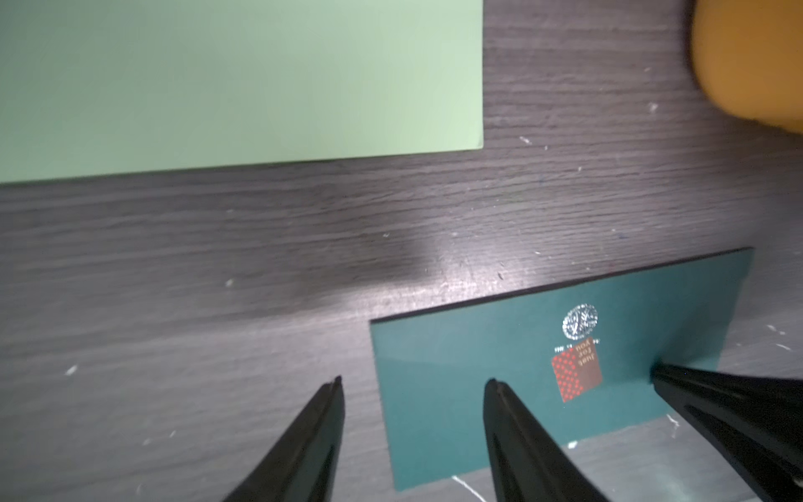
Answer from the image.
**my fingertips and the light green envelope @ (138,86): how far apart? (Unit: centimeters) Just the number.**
12.7

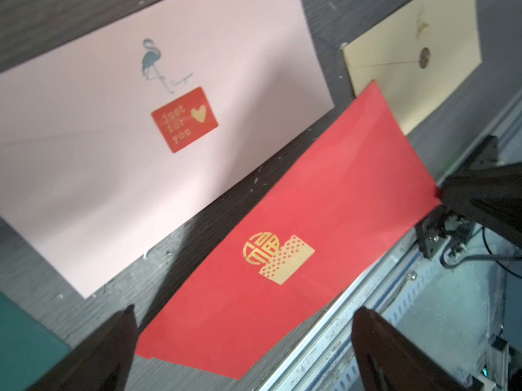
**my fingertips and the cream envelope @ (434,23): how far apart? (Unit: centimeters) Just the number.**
32.8

